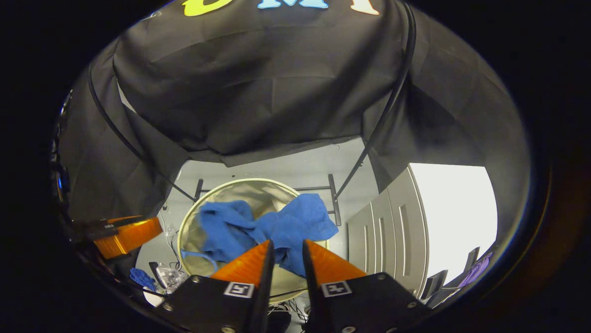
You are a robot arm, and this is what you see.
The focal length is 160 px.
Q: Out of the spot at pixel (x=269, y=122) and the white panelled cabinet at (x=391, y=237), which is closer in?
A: The white panelled cabinet at (x=391, y=237), I think.
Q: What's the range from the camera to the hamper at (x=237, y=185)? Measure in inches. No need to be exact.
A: About 17 inches.
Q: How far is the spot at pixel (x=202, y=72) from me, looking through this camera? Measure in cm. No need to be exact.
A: Close to 53 centimetres.
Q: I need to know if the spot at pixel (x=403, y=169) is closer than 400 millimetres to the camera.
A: no
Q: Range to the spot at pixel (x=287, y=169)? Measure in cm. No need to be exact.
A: It's about 99 centimetres away.
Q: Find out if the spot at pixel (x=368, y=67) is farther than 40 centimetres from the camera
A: yes
